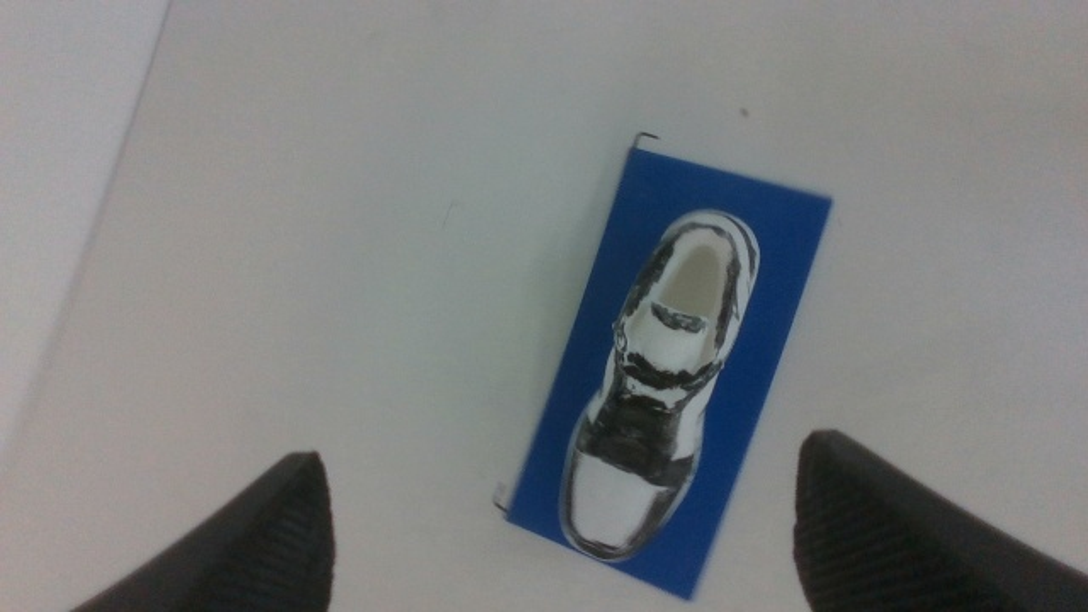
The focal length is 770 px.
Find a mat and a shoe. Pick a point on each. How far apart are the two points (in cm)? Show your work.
Mat: pixel (786, 291), depth ≈ 35.7 cm
Shoe: pixel (662, 391), depth ≈ 31.5 cm
Gap in the image plane ≈ 7.6 cm
Depth gap = 35.7 − 31.5 = 4.2 cm
Distance = √(gap in the image plane² + depth gap²) = √(7.6² + 4.2²) = 8.7 cm
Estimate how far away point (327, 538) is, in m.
0.12
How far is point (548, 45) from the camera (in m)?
0.40
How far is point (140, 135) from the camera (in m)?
0.47
